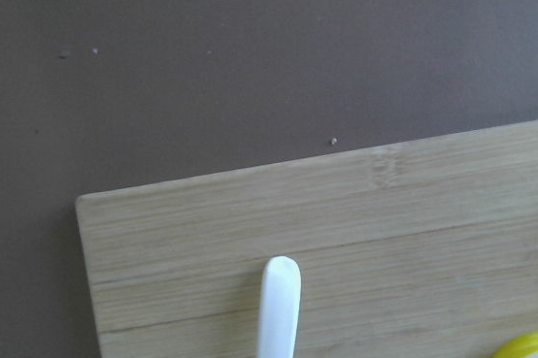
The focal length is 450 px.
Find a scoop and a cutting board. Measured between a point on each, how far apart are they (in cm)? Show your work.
Scoop: at (280, 302), depth ≈ 19.0 cm
Cutting board: at (437, 248), depth ≈ 20.3 cm
Offset in the image plane ≈ 7.4 cm
Depth offset = 20.3 − 19.0 = 1.3 cm
Straight-line distance = √(offset in the image plane² + depth offset²) = √(7.4² + 1.3²) = 7.5 cm
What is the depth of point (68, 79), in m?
0.220
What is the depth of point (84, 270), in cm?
22.2
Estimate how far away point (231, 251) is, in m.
0.204
